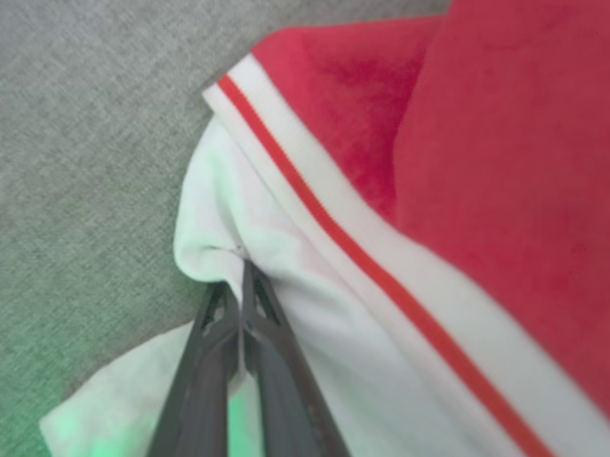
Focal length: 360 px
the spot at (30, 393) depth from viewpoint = 3.6 in.
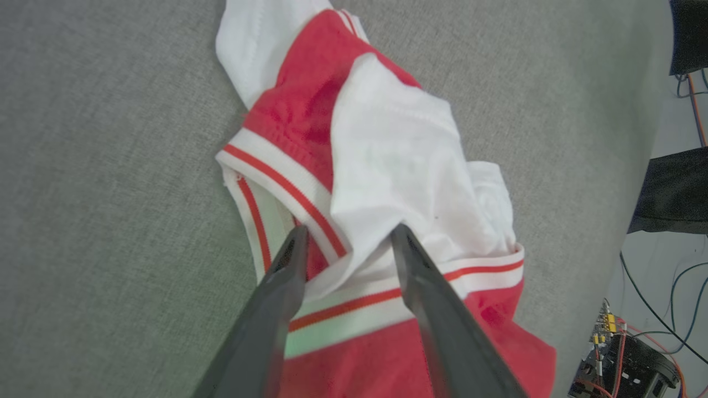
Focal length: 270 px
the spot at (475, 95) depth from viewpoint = 7.9 in.
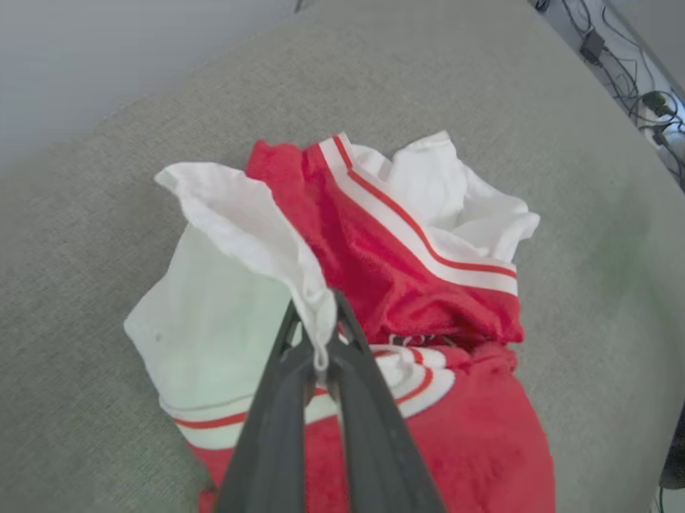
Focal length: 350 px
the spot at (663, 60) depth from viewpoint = 41.9 in.
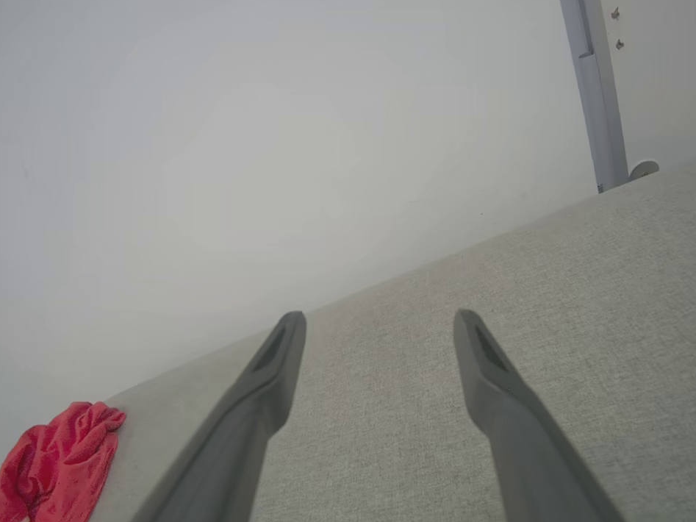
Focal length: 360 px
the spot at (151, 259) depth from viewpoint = 23.1 in.
